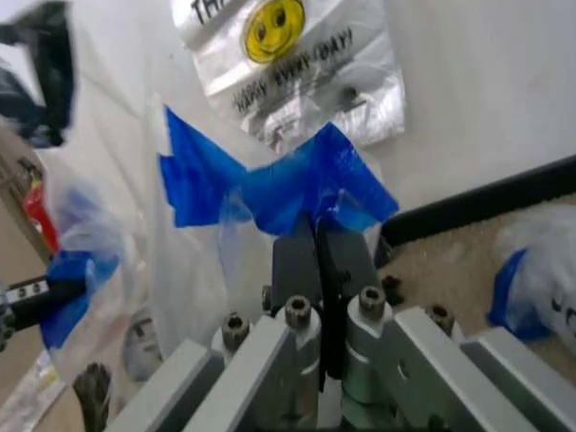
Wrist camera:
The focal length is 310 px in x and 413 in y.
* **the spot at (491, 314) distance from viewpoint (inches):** 16.8
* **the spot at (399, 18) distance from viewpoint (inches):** 18.8
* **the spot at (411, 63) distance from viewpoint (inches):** 19.5
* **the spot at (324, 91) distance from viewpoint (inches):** 19.1
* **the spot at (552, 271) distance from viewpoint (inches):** 12.9
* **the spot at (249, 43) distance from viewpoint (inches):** 19.6
